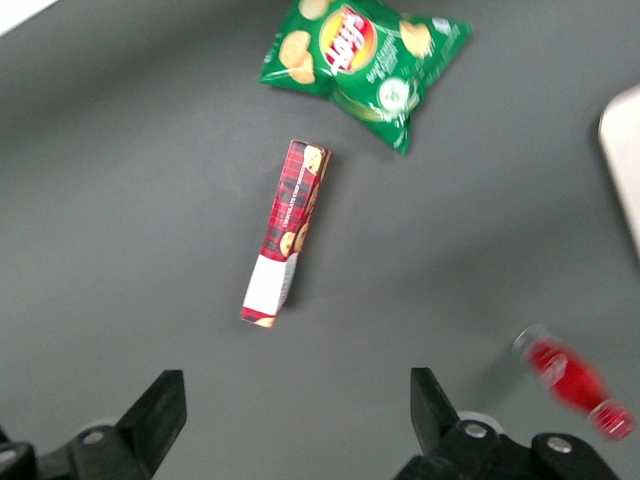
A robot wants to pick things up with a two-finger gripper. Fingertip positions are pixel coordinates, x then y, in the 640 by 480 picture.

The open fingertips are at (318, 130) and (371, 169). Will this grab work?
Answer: No

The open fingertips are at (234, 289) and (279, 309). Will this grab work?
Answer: No

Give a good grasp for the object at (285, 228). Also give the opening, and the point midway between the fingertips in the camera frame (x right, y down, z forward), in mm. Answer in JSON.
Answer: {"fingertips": [[262, 227], [303, 241]], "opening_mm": 56, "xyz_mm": [-51, -14, 497]}

